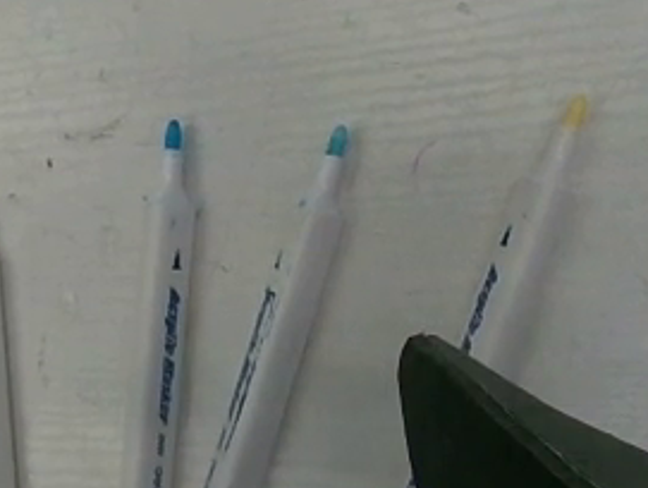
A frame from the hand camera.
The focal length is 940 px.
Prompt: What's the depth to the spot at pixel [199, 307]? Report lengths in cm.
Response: Roughly 23.2 cm from the viewpoint.

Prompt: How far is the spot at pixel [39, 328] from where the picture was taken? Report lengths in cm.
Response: About 23.8 cm from the camera.

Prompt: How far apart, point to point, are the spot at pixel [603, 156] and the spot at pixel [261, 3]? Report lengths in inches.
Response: Somewhere around 3.4 in.

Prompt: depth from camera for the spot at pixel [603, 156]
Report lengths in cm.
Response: Close to 21.7 cm.

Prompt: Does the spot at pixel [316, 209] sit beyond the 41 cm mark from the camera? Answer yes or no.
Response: no

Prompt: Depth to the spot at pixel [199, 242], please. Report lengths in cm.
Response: The depth is 23.1 cm.

